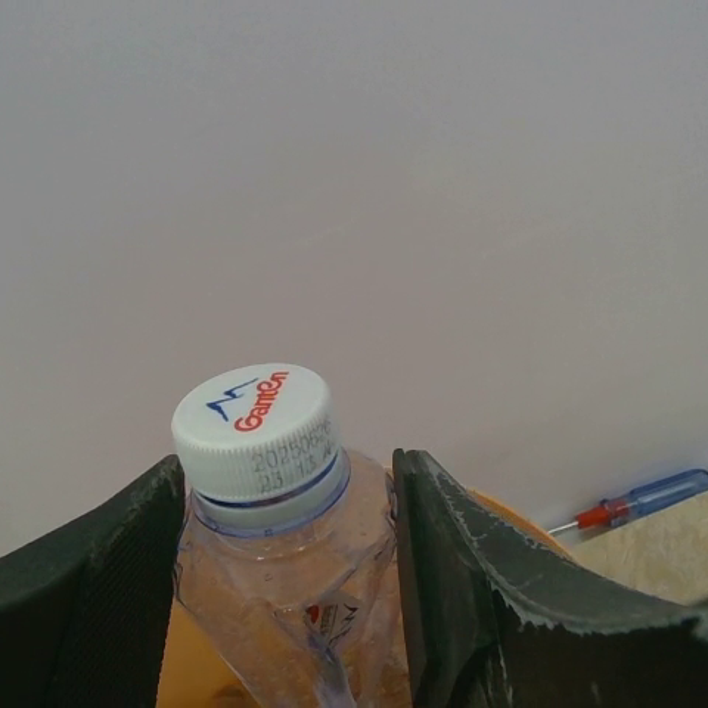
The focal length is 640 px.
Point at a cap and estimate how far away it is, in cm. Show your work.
Pixel: (261, 456)
Edge pixels: (184, 471), (332, 424)
Size in the image = √((332 - 184)² + (471 - 424)²) = 155 px
Real size ≈ 3.1 cm
Distance = focal length × real size / size in the image = 640 × 3.1 / 155 = 12.8 cm
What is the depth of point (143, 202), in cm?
28.8
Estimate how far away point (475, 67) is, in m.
0.284
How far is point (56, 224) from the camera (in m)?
0.286
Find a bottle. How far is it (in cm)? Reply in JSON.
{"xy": [286, 575], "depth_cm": 13.1}
